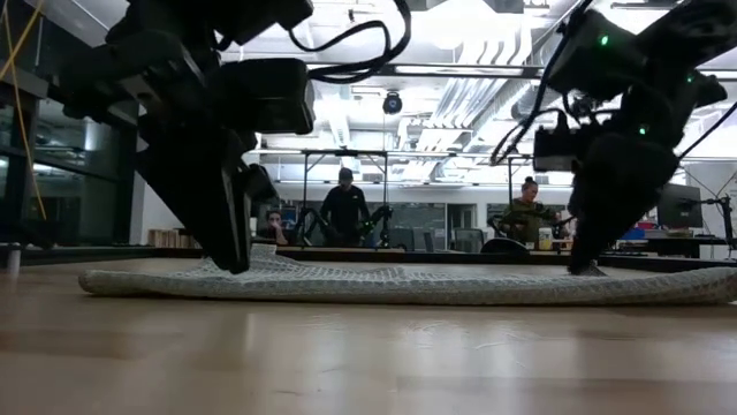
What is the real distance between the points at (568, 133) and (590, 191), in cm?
5.7
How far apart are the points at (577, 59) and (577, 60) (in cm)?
0.1
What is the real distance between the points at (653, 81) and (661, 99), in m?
0.021
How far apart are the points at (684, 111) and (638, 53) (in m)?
0.065
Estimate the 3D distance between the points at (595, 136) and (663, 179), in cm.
5.4
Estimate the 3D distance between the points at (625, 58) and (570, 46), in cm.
4.6
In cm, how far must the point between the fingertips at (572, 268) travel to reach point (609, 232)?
4.5
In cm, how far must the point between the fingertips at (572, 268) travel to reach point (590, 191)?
7.2
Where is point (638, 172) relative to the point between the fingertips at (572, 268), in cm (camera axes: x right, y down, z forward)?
4.4, -8.7, -2.3
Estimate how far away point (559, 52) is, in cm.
36.8
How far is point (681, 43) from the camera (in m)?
0.344
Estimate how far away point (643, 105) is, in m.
0.338
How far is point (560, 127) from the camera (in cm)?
34.7
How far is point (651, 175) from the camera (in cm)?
32.3
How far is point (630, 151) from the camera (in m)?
0.272
